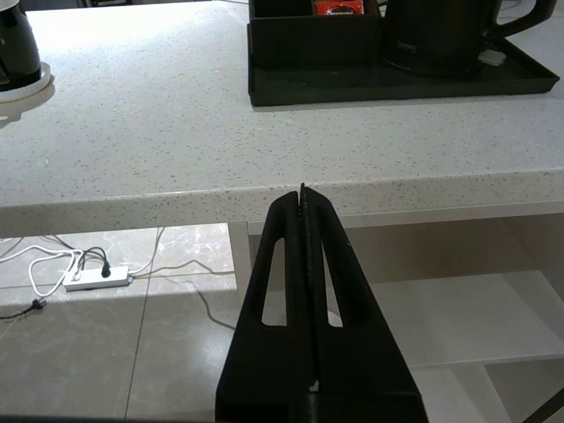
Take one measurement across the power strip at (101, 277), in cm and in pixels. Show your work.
Actual span ≈ 22.3 cm
Opposite edges: (62, 282), (129, 275)
Span in the image = √((129 − 62)² + (282 − 275)²) = 67 px
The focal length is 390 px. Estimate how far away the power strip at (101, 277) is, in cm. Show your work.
Distance = focal length × actual span ÷ span in the image = 390 × 22.3 ÷ 67 = 129.8 cm
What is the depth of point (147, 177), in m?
0.339
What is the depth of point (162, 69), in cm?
48.3
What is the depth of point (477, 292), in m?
0.636
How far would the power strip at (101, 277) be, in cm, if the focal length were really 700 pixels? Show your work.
Distance = focal length × actual span ÷ span in the image = 700 × 22.3 ÷ 67 = 233.0 cm
